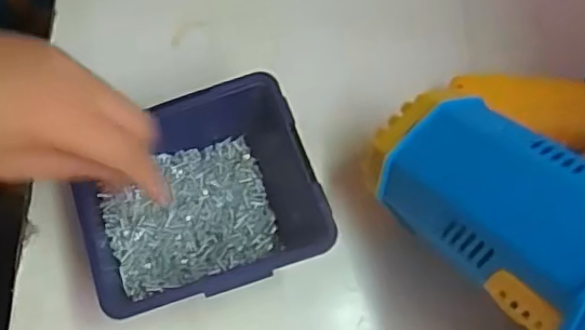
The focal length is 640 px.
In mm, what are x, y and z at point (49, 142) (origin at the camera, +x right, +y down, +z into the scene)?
(-103, -10, 259)

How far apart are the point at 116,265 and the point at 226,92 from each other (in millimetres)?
115

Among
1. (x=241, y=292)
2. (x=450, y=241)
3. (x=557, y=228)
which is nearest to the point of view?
(x=557, y=228)

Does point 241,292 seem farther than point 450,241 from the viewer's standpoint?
Yes

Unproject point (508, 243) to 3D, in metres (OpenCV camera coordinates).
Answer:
(0.092, 0.035, 0.293)

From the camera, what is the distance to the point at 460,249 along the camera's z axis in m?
0.314

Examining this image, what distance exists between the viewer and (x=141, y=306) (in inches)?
12.29

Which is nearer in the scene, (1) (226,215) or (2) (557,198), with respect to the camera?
(2) (557,198)

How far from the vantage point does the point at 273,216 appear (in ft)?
1.230

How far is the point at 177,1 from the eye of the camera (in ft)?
1.466

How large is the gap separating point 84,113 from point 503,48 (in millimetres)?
354

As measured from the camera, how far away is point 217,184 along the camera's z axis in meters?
0.376

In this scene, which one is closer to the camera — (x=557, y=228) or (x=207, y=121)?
(x=557, y=228)

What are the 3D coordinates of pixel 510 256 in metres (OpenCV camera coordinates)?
(0.092, 0.040, 0.290)

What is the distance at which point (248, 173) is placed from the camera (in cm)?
38.0

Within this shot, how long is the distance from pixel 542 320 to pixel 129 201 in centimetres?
21.5

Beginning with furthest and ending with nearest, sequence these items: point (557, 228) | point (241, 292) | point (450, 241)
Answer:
point (241, 292) → point (450, 241) → point (557, 228)

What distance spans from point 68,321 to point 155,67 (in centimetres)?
17.7

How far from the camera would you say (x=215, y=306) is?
0.356 m

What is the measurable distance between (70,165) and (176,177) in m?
0.101

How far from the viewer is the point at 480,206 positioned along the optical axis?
1.016ft

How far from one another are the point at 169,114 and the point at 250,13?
127 mm

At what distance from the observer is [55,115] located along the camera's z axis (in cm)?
25.4
